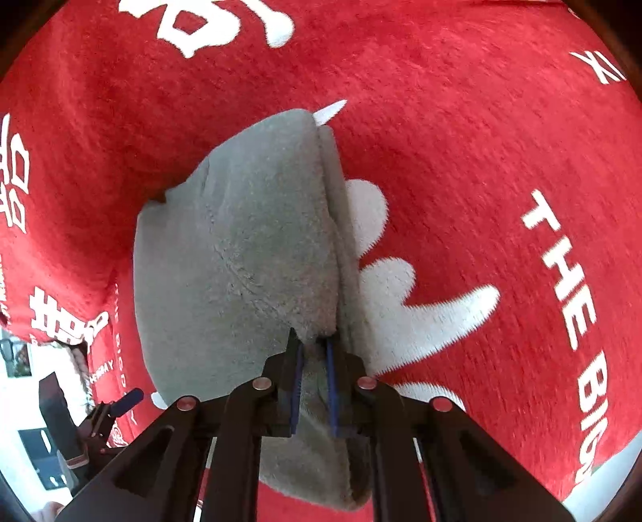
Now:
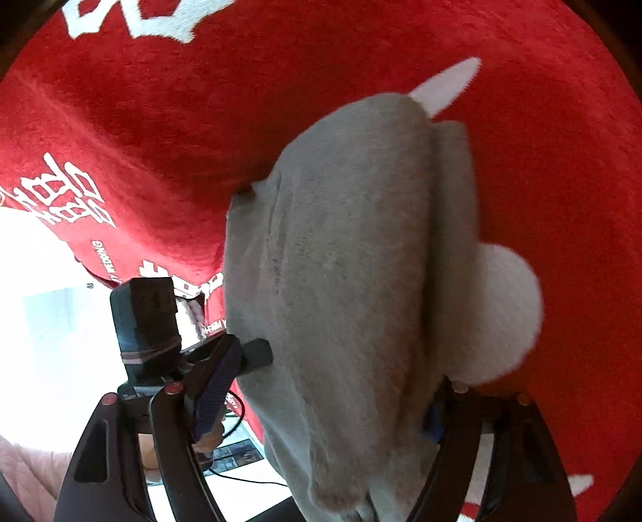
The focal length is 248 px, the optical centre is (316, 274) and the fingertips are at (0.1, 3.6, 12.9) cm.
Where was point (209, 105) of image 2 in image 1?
[172, 108]
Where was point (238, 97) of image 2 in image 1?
[195, 107]
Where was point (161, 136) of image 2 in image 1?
[127, 121]
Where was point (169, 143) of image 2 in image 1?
[129, 129]
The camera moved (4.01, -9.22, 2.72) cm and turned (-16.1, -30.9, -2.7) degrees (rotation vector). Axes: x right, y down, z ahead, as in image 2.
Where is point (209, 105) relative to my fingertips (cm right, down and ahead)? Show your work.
Match in image 1: (172, 108)
Lens distortion: too large to triangulate
Depth by eye ≈ 13.6 cm
Right of the camera ≈ -7.7 cm
Down from the camera ≈ -12.2 cm
From the fingertips = (right, down, depth) - fingertips = (-7.7, -12.2, 13.6) - (0.1, 3.6, 12.9) = (-7.8, -15.8, 0.7) cm
Would the fingertips close on that exact spot? no
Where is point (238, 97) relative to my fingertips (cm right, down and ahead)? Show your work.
Match in image 1: (195, 107)
Lens distortion: too large to triangulate
Depth by eye ≈ 13.8 cm
Right of the camera ≈ -5.6 cm
Down from the camera ≈ -12.7 cm
From the fingertips = (right, down, depth) - fingertips = (-5.6, -12.7, 13.8) - (0.1, 3.6, 12.9) = (-5.7, -16.3, 0.9) cm
Would the fingertips close on that exact spot? no
